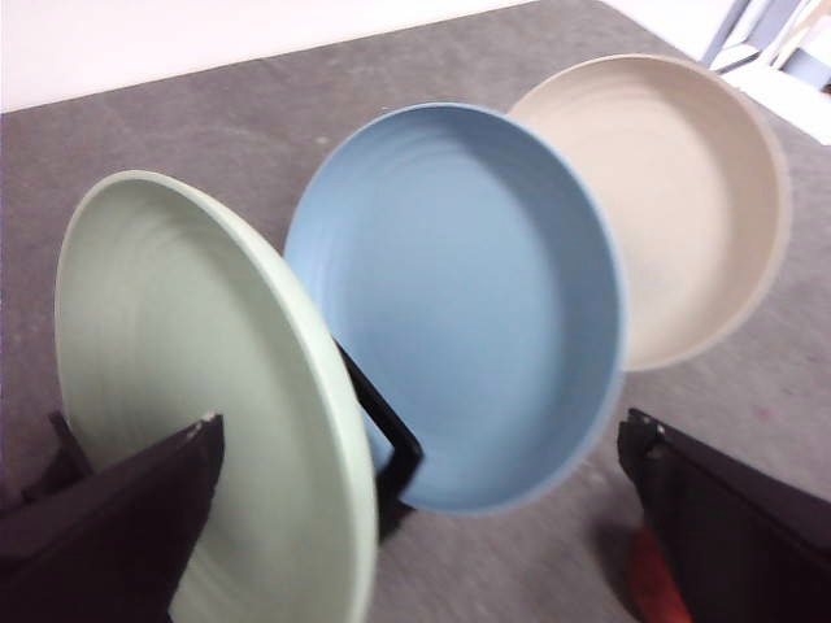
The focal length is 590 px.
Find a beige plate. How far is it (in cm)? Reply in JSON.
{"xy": [662, 195], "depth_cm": 39.0}
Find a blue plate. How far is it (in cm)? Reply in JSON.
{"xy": [455, 299], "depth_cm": 31.4}
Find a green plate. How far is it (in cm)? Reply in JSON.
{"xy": [182, 364], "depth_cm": 25.2}
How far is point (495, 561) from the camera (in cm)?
33.0
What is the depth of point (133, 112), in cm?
52.0
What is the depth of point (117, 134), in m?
0.498
